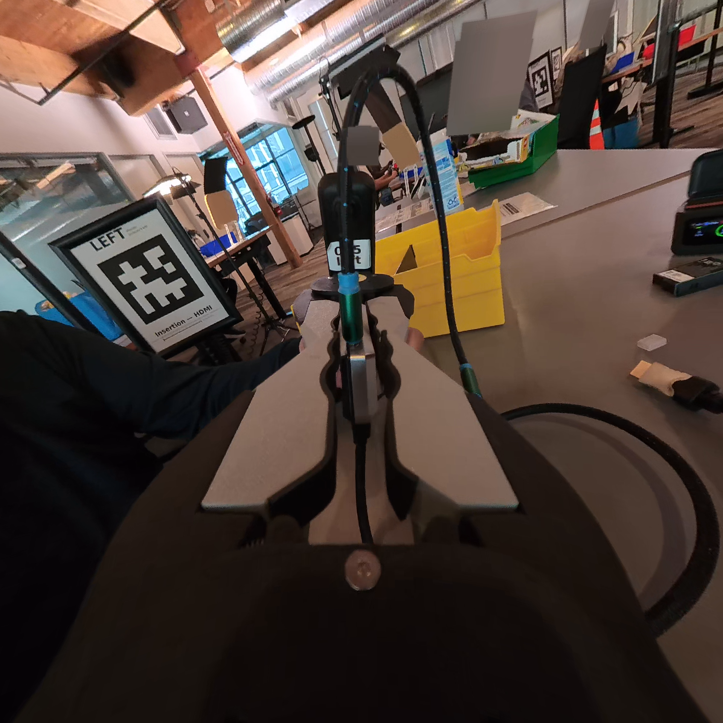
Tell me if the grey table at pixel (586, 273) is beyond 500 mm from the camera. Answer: Nope.
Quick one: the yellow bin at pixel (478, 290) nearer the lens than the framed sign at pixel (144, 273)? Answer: Yep.
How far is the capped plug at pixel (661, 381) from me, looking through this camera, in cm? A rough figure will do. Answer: 22
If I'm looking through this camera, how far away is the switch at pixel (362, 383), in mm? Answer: 144
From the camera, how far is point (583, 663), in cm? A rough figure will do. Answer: 4
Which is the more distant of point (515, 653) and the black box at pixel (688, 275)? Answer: black box at pixel (688, 275)
